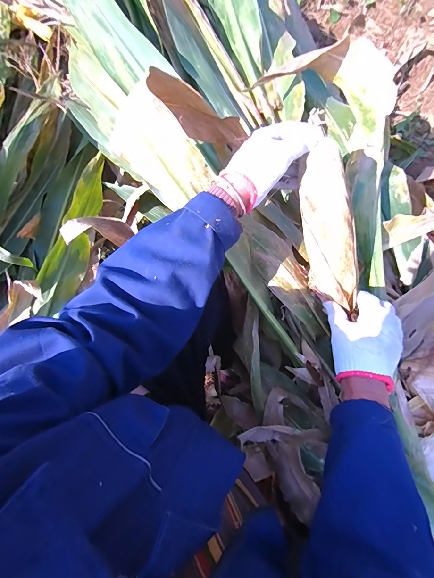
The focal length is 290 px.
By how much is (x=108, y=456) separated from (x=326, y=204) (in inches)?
14.66

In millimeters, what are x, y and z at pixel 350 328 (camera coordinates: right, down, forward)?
(185, 55, 397)

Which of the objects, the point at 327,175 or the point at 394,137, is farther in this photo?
the point at 394,137

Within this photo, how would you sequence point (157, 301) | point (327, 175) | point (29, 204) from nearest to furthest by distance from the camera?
point (157, 301) → point (327, 175) → point (29, 204)

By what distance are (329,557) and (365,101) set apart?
2.338ft

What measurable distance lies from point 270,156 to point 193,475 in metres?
0.352

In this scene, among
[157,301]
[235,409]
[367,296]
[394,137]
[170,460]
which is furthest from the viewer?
[394,137]

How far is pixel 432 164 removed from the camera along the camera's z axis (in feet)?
2.996

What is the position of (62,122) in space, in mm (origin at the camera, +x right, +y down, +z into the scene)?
(-472, -508, 877)

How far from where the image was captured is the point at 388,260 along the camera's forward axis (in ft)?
1.747

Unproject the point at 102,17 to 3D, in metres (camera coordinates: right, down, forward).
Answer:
(-0.204, -0.484, 0.511)

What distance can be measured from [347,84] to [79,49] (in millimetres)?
652

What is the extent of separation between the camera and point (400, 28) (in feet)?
3.773

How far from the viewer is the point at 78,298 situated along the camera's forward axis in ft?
1.088

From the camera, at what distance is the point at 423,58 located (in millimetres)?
1091

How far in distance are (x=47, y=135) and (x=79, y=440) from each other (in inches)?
36.85

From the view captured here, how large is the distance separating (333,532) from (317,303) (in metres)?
0.289

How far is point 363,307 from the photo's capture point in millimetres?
415

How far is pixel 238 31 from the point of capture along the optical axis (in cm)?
58.8

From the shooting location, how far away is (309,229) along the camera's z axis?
16.21 inches

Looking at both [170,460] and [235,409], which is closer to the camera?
[170,460]

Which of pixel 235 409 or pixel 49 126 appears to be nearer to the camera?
pixel 235 409

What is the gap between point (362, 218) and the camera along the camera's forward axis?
1.570ft
